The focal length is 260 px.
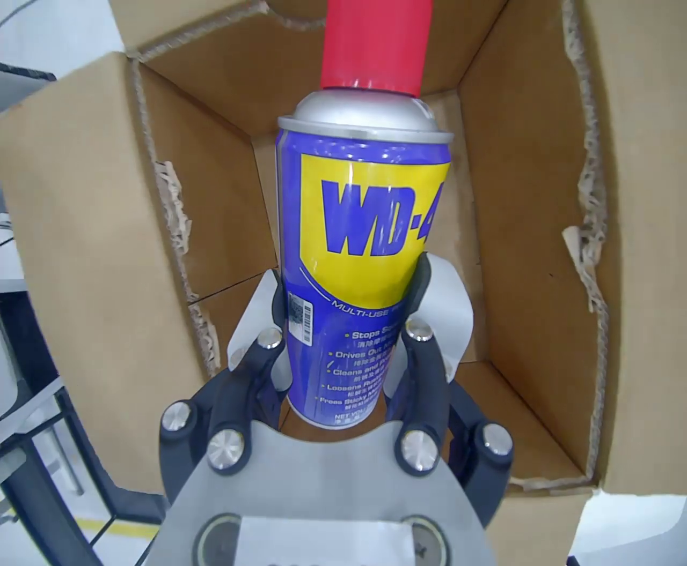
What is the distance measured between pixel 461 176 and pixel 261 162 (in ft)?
0.70

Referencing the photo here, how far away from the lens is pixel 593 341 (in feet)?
0.42

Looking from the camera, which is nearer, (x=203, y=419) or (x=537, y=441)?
(x=203, y=419)

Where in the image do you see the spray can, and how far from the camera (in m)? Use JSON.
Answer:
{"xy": [364, 215], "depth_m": 0.080}

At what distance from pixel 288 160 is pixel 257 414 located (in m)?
0.08

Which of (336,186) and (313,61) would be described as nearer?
(336,186)

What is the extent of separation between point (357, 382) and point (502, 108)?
20.8cm

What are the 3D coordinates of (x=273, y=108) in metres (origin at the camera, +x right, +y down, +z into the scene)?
(-0.054, -0.148, 0.221)

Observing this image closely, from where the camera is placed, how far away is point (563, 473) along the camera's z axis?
5.72 inches

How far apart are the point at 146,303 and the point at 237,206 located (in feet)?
0.36

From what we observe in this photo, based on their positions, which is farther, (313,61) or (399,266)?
(313,61)

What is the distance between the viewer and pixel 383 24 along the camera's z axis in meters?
0.07

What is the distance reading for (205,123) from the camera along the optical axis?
196mm

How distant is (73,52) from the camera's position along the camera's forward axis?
30.9 centimetres

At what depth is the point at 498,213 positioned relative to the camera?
21.0 centimetres

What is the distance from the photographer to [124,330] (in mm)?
159

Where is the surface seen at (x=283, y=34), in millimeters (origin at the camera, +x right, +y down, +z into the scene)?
(-30, -141, 141)

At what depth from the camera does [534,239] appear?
16.5 centimetres
